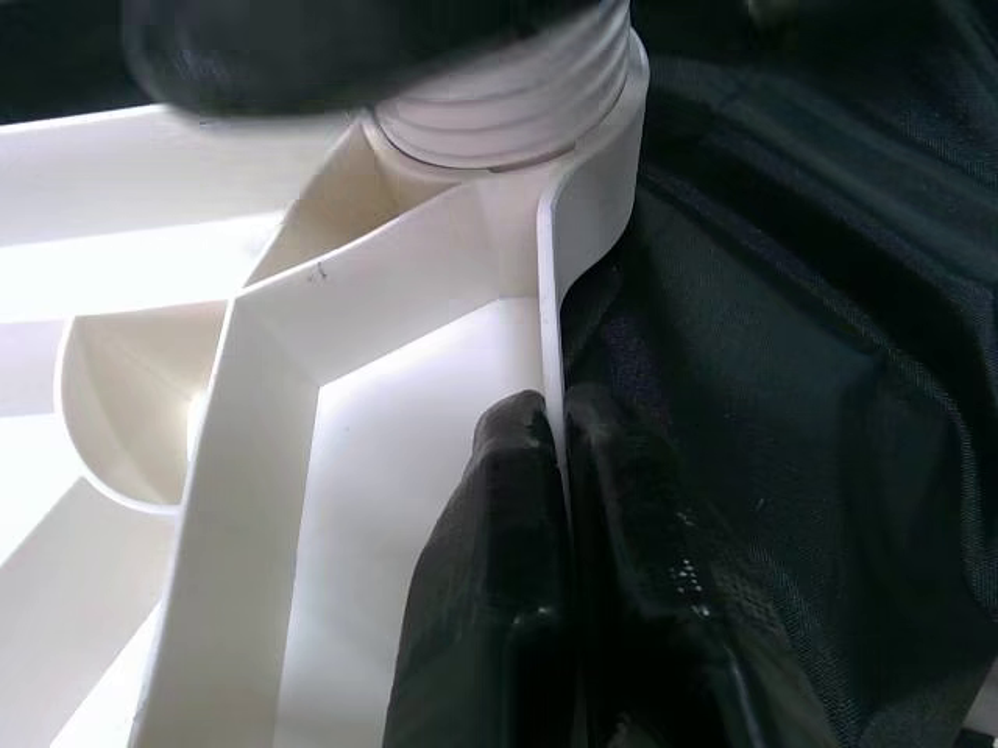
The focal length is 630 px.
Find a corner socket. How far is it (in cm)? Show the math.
Location: (499, 109)
Opposite edges: (407, 155), (626, 57)
Apparent span = √((626 − 407)² + (155 − 57)²) = 240 px
True span ≈ 4.3 cm
Distance from the camera = focal length × true span / apparent span = 630 × 4.3 / 240 = 11.3 cm
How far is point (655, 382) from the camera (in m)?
0.124
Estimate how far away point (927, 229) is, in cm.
12.7
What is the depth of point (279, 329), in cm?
13.2
